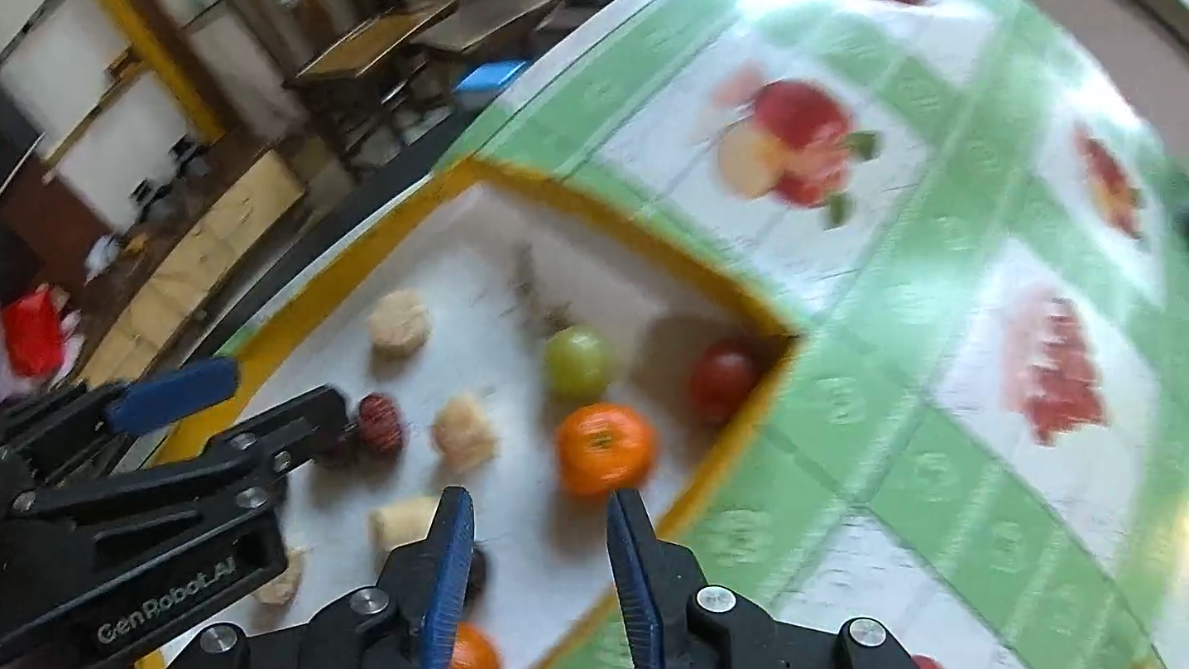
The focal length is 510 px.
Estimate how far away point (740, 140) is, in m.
0.224
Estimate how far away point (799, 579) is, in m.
0.154
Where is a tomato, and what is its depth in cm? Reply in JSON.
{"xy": [607, 445], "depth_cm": 16.5}
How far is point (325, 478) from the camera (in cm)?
21.9
